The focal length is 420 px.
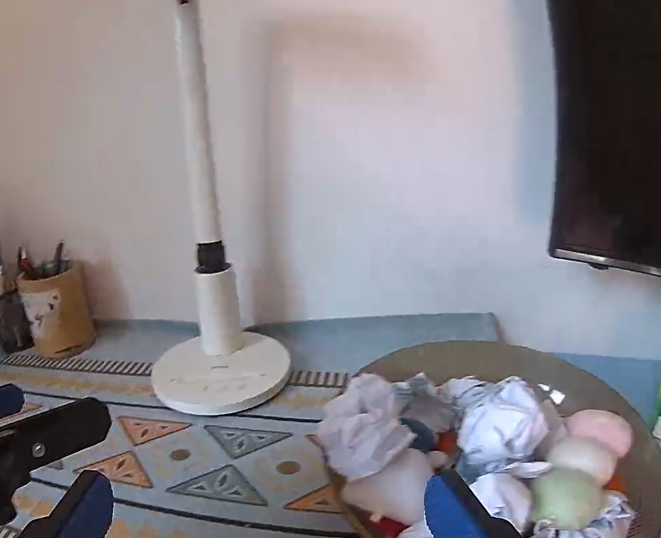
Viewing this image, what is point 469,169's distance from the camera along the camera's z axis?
45.8 centimetres

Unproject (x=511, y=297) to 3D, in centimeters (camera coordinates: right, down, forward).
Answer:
(23.0, 2.6, 49.7)

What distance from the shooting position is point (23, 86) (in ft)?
1.497

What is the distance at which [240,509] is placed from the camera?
10.78 inches

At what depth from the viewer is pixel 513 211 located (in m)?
0.466

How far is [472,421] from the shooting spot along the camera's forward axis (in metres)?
0.223

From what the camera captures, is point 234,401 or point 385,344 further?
point 385,344

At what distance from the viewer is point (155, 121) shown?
1.535ft

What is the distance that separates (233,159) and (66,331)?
12.53 inches

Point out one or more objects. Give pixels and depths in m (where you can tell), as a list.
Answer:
- woven basket (649,489)
- three-ball plush (575,461): 0.206 m
- crumpled paper balls (498,421): 0.208 m

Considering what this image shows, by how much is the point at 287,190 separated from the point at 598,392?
38.8 cm

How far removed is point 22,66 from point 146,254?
36.7 cm

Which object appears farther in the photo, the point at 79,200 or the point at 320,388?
the point at 79,200

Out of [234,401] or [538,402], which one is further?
[234,401]

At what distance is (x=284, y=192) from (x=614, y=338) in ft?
1.598

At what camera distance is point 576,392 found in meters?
0.320

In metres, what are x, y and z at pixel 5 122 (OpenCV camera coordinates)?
(-0.470, -0.260, 0.474)

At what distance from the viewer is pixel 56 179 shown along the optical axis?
0.500 meters
